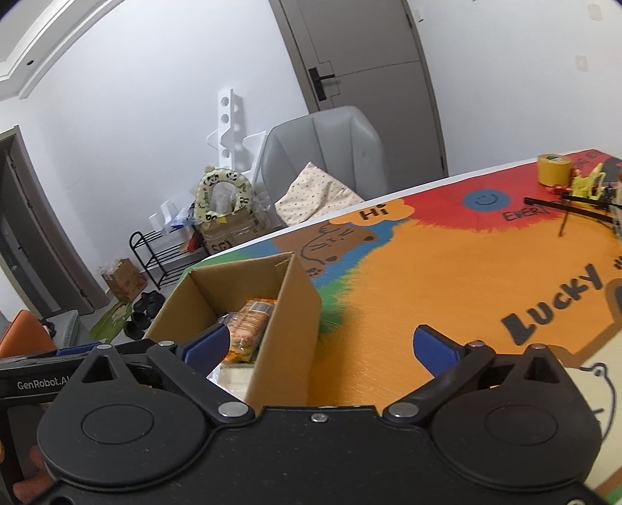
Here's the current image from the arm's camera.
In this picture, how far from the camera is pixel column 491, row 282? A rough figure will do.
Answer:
0.3m.
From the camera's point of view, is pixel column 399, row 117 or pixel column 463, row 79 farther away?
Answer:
Pixel column 399, row 117.
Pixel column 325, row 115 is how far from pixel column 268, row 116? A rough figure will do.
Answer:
0.9m.
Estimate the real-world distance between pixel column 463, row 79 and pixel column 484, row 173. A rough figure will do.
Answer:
1.1m.
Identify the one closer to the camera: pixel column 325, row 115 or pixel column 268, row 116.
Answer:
Pixel column 325, row 115.
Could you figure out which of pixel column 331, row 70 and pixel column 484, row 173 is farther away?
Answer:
Pixel column 331, row 70.
